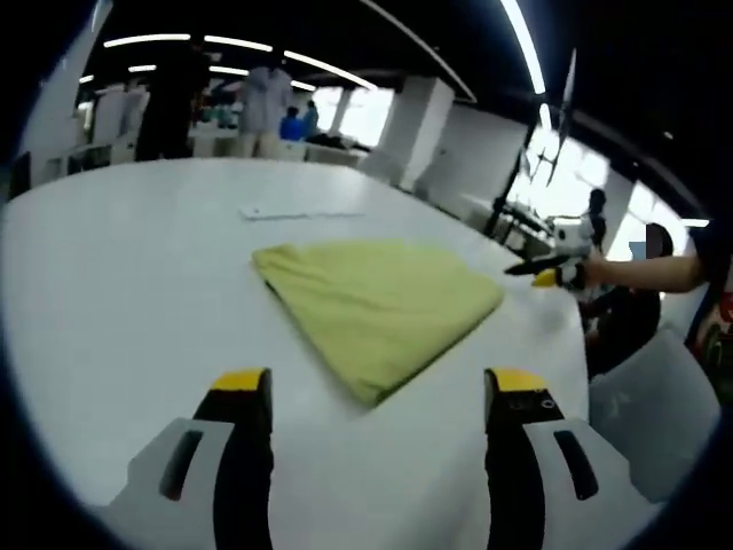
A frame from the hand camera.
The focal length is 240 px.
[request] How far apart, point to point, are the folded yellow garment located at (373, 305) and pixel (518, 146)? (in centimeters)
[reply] A string stretched from the folded yellow garment located at (373, 305) to pixel (518, 146) would measure 477.6 cm.
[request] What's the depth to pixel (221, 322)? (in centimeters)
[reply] Along the camera's viewing axis, pixel (221, 322) is 17.6 cm out.
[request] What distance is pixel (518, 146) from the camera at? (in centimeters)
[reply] Judging by eye, pixel (518, 146) is 351.6 cm from the camera.
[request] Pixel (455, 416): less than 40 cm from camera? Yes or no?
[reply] yes
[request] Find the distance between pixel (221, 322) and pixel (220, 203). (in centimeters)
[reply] Taking depth into account, pixel (221, 322) and pixel (220, 203) are 30.6 cm apart.
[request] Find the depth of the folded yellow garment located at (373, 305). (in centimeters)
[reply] The folded yellow garment located at (373, 305) is at a depth of 25.9 cm.
